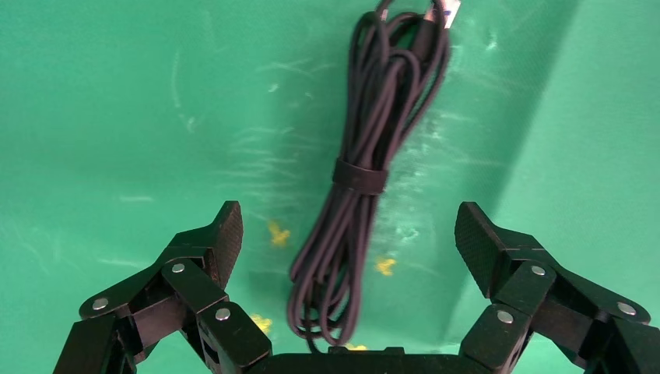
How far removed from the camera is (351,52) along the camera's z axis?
0.17 meters

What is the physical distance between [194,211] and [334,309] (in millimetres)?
99

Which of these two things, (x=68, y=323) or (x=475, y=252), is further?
(x=68, y=323)

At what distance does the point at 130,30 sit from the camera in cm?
17.4

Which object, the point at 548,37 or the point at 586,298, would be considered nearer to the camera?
the point at 586,298

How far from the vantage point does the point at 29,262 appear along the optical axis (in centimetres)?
20.8

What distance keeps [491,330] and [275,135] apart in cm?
14.0

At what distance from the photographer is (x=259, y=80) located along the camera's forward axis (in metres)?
0.18

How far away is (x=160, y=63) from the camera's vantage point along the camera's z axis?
0.582ft

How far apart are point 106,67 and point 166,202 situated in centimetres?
7.9

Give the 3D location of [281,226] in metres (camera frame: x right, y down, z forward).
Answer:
(-0.029, 0.020, 0.197)

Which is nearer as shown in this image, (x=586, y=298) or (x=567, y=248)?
(x=586, y=298)

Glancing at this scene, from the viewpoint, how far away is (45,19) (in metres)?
0.17

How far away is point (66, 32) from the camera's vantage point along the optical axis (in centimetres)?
17.5

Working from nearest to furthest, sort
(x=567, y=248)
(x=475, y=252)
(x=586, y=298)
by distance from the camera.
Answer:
(x=586, y=298) < (x=475, y=252) < (x=567, y=248)

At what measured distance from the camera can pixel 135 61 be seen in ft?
0.58

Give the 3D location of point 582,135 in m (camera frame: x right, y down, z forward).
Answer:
(0.134, -0.030, 0.178)

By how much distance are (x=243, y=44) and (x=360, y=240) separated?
11.8 cm

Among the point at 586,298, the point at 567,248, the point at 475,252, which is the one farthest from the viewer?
the point at 567,248

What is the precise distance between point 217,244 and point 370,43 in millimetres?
116

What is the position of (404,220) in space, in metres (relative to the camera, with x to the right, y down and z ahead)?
(0.042, 0.017, 0.193)

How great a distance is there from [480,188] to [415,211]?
0.04 m

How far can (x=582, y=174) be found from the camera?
18.4cm
